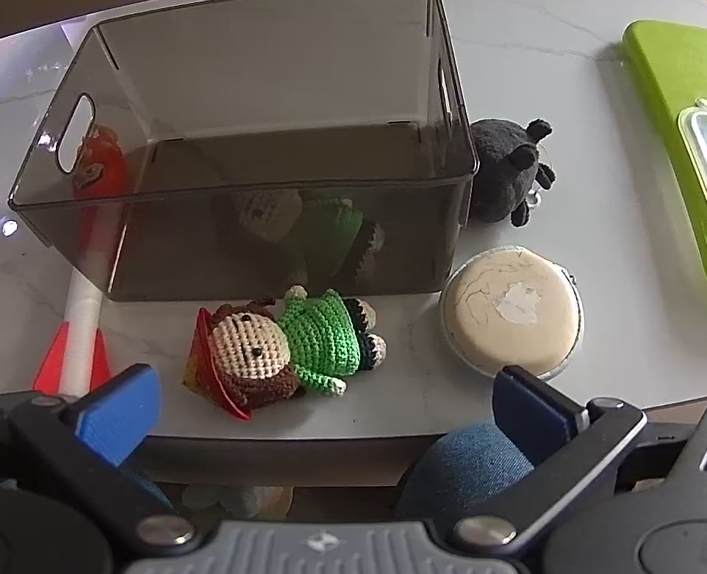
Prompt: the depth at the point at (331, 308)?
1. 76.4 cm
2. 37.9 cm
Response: 2. 37.9 cm

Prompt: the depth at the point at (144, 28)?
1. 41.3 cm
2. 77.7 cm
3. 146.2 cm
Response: 1. 41.3 cm

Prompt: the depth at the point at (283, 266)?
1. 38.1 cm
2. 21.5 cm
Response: 1. 38.1 cm

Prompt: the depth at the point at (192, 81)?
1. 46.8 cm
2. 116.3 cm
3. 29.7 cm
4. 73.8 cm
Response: 1. 46.8 cm

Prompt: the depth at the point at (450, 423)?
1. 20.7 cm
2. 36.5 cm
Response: 2. 36.5 cm

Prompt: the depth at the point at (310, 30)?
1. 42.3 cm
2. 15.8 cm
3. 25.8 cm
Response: 1. 42.3 cm

